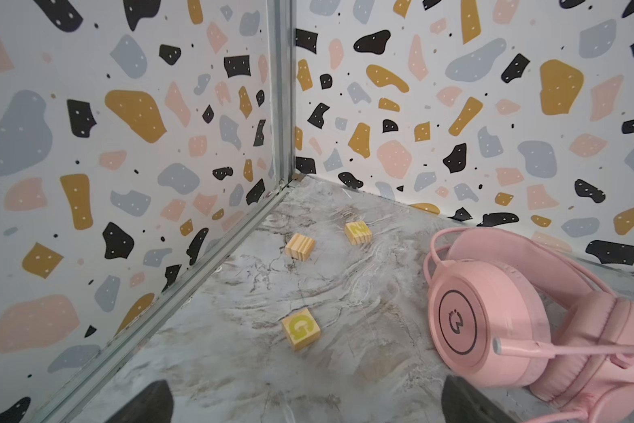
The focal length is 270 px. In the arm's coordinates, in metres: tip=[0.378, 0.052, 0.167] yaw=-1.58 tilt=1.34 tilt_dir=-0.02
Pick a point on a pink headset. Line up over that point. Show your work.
Pink headset: at (507, 312)
Where the gripper would land: below the picture
Gap right in the picture ≈ 0.154 m
Gap up in the picture ≈ 0.084 m
Picture right, in the arm's axes = (cos(yaw), sin(yaw)) = (cos(-1.58), sin(-1.58)) = (-0.009, -1.000)
Picture up, in the arm's axes = (-sin(yaw), cos(yaw)) = (1.000, -0.009)
Move = gap right × picture right + gap up × picture up = 0.154 × (-0.009, -1.000) + 0.084 × (1.000, -0.009) = (0.083, -0.155) m
Goal = tip + move = (0.378, 0.052) + (0.083, -0.155) = (0.461, -0.103) m
Distance to move = √(0.083² + (-0.155)²) = 0.176 m
Already lined up (within 0.02 m)? 0.176 ≥ 0.02, so no
